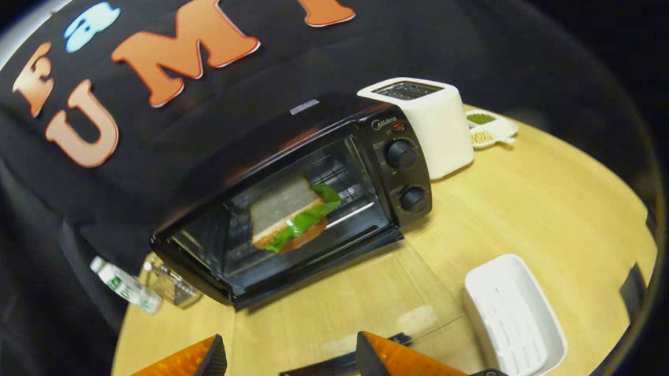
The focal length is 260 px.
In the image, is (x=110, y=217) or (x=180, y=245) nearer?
(x=180, y=245)

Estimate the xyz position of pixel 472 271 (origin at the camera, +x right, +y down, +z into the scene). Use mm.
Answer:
(141, 85, 217)

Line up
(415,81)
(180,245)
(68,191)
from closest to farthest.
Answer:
(180,245)
(415,81)
(68,191)

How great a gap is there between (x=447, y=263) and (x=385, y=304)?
0.095m

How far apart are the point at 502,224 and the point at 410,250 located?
0.455 feet

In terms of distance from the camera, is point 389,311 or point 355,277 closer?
point 389,311

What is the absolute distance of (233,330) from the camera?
30.3 cm

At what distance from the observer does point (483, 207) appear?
326mm

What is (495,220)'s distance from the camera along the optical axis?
29.9cm

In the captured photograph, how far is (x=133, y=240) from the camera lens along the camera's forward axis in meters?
0.747

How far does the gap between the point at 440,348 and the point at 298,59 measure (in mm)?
729

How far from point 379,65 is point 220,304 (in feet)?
2.529

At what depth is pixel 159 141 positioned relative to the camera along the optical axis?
1.995ft

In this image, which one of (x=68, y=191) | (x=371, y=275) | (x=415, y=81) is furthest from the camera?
(x=68, y=191)

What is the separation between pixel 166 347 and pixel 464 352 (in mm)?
489

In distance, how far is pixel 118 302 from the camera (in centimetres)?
59.3

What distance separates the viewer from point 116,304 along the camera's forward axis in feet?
1.916

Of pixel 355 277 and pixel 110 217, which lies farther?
pixel 110 217

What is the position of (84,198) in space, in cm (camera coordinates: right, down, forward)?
(-87.3, -1.6, 59.6)

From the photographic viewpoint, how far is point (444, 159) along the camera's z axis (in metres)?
0.389

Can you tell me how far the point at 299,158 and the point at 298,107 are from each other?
0.211m

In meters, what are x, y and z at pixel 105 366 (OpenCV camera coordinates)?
(-0.770, 0.677, 0.388)

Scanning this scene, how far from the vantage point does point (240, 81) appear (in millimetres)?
593
